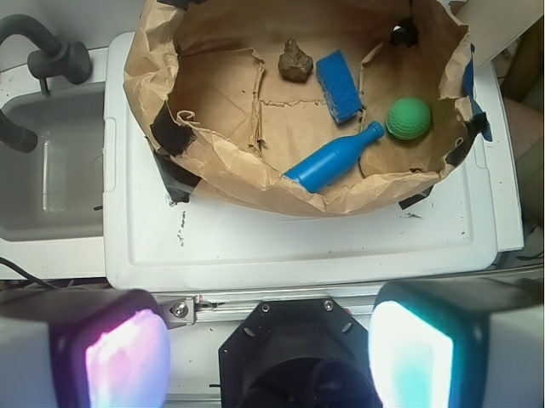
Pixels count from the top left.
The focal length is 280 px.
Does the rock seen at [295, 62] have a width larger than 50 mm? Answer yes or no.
no
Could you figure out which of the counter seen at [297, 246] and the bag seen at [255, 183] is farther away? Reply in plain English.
In this photo, of the counter seen at [297, 246] and the bag seen at [255, 183], the more distant one is the counter.
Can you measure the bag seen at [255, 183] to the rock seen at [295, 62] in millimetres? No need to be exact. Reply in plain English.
The actual distance between the bag seen at [255, 183] and the rock seen at [295, 62] is close to 172 mm.
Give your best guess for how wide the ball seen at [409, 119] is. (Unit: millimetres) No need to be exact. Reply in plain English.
The ball seen at [409, 119] is roughly 41 mm across.
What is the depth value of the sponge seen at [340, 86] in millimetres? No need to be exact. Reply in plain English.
The distance between the lens and the sponge seen at [340, 86] is 270 mm.
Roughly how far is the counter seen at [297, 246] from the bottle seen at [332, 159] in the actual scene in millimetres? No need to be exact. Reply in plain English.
The bottle seen at [332, 159] lies at a distance from the counter seen at [297, 246] of about 94 mm.
